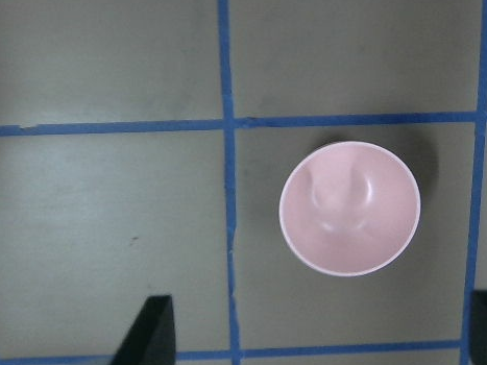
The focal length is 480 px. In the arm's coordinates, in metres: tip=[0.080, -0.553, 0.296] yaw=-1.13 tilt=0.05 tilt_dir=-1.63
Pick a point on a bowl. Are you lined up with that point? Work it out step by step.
Bowl: at (348, 211)
Where the gripper would land: (285, 152)
Offset right in the image ≈ 0.060 m
Offset up in the image ≈ -0.059 m
Image right, in the arm's axes = (cos(yaw), sin(yaw)) = (cos(-1.13), sin(-1.13)) = (0.427, -0.904)
Image up, in the arm's axes = (-sin(yaw), cos(yaw)) = (0.904, 0.427)
Move = offset right * image right + offset up * image up = 0.060 * (0.427, -0.904) + (-0.059) * (0.904, 0.427) = (-0.028, -0.079) m
Goal = tip + move = (0.080, -0.553) + (-0.028, -0.079) = (0.052, -0.632) m
Length of the move = sqrt((-0.028)^2 + (-0.079)^2) = 0.084 m
Lined up (within 0.02 m)? 0.084 >= 0.02, so no
